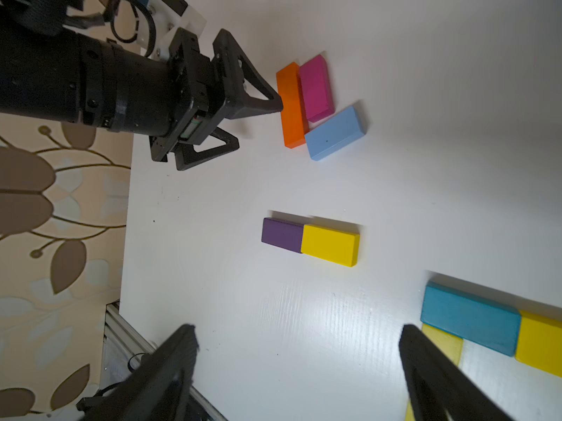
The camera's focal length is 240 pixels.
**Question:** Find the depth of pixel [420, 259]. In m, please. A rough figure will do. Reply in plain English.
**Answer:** The depth of pixel [420, 259] is 0.20 meters.

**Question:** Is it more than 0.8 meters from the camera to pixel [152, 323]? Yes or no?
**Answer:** No.

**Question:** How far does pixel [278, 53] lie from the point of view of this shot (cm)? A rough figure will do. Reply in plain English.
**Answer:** Along the camera's viewing axis, pixel [278, 53] is 30 centimeters out.

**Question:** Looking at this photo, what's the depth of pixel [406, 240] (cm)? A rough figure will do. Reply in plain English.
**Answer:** Pixel [406, 240] lies at roughly 21 centimeters from the camera.

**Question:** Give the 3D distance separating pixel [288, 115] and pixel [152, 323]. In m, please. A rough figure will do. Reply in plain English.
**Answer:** Straight-line distance, pixel [288, 115] to pixel [152, 323]: 0.46 meters.

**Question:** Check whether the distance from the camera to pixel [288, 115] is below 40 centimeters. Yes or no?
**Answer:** Yes.

